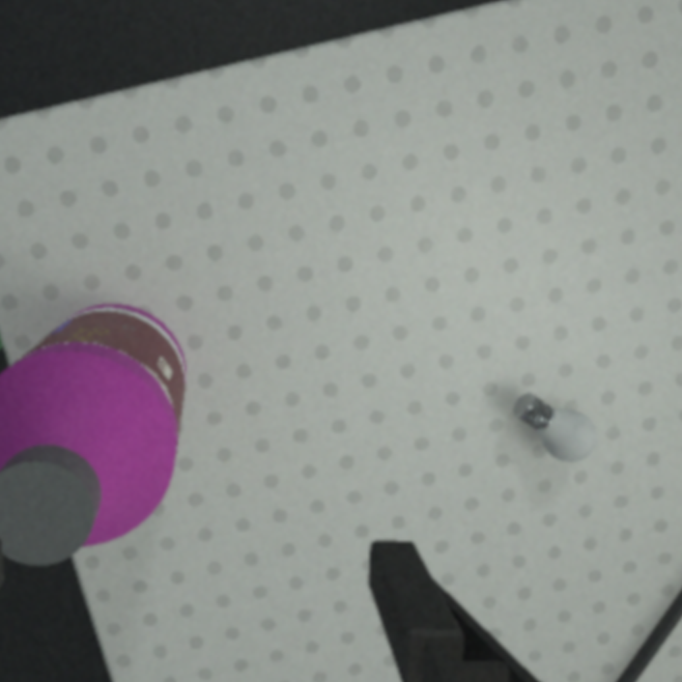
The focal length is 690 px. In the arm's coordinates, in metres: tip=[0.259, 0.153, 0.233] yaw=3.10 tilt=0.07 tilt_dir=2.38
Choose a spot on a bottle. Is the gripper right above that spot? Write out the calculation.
Bottle: at (79, 434)
Where the gripper would land: (203, 315)
Offset right in the picture ≈ -0.034 m
Offset up in the picture ≈ -0.013 m
Picture right, in the arm's axes = (cos(yaw), sin(yaw)) = (cos(3.10), sin(3.10)) = (-0.999, 0.042)
Picture up, in the arm's axes = (-sin(yaw), cos(yaw)) = (-0.042, -0.999)
Move = offset right × picture right + offset up × picture up = -0.034 × (-0.999, 0.042) + (-0.013) × (-0.042, -0.999) = (0.035, 0.012) m
Target = tip + move = (0.259, 0.153) + (0.035, 0.012) = (0.294, 0.165) m
Length of the move = √(0.035² + 0.012²) = 0.037 m
Lined up (within 0.02 m)? 0.037 ≥ 0.02, so no
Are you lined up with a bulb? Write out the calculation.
Bulb: at (558, 428)
Where the gripper would land: (203, 315)
Offset right in the picture ≈ 0.171 m
Offset up in the picture ≈ -0.049 m
Picture right, in the arm's axes = (cos(yaw), sin(yaw)) = (cos(3.10), sin(3.10)) = (-0.999, 0.042)
Picture up, in the arm's axes = (-sin(yaw), cos(yaw)) = (-0.042, -0.999)
Move = offset right × picture right + offset up × picture up = 0.171 × (-0.999, 0.042) + (-0.049) × (-0.042, -0.999) = (-0.169, 0.056) m
Target = tip + move = (0.259, 0.153) + (-0.169, 0.056) = (0.090, 0.209) m
Length of the move = √((-0.169)² + 0.056²) = 0.178 m
Lined up (within 0.02 m)? 0.178 ≥ 0.02, so no
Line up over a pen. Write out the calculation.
Pen: at (660, 635)
Where the gripper would land: (203, 315)
Offset right in the picture ≈ 0.249 m
Offset up in the picture ≈ -0.173 m
Picture right, in the arm's axes = (cos(yaw), sin(yaw)) = (cos(3.10), sin(3.10)) = (-0.999, 0.042)
Picture up, in the arm's axes = (-sin(yaw), cos(yaw)) = (-0.042, -0.999)
Move = offset right × picture right + offset up × picture up = 0.249 × (-0.999, 0.042) + (-0.173) × (-0.042, -0.999) = (-0.241, 0.183) m
Target = tip + move = (0.259, 0.153) + (-0.241, 0.183) = (0.018, 0.336) m
Length of the move = √((-0.241)² + 0.183²) = 0.303 m
Lined up before moving (within 0.02 m)? 0.303 ≥ 0.02, so no
